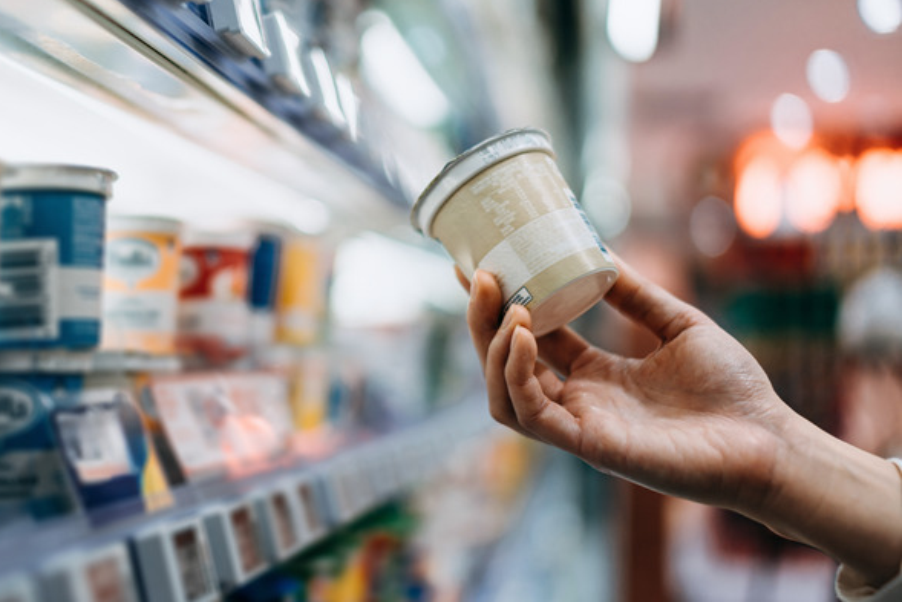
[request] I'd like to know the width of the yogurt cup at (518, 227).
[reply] Roughly 6.9 cm.
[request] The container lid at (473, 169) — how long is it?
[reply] Roughly 7.9 cm.
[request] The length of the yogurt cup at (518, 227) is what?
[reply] Roughly 10.2 cm.
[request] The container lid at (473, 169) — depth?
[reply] Roughly 76.9 cm.
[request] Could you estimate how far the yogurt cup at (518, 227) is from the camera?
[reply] Roughly 75.7 cm.
